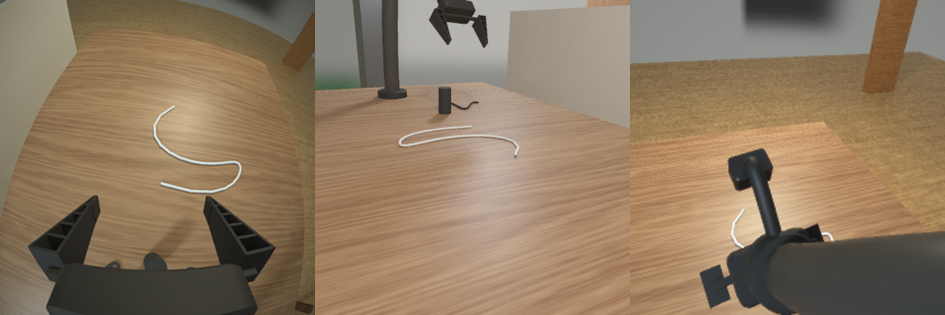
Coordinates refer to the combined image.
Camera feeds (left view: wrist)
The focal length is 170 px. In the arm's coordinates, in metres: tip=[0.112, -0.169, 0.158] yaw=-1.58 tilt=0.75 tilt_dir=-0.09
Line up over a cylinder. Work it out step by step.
Cylinder: pixel (154, 262)
Spot straight below the gripper: (144, 217)
Gap right in the picture ~ 0.013 m
Gap up in the picture ~ -0.071 m
Picture right, in the arm's axes = (cos(yaw), sin(yaw)) = (cos(-1.58), sin(-1.58)) = (-0.009, -1.000)
Picture up, in the arm's axes = (-sin(yaw), cos(yaw)) = (1.000, -0.009)
Move = gap right * picture right + gap up * picture up = 0.013 * (-0.009, -1.000) + (-0.071) * (1.000, -0.009) = (-0.071, -0.012) m
New position = tip + move = (0.112, -0.169) + (-0.071, -0.012) = (0.041, -0.181) m
Length of the move = sqrt((-0.071)**2 + (-0.012)**2) = 0.072 m
Already lined up (within 0.02 m)? 0.072 >= 0.02, so no
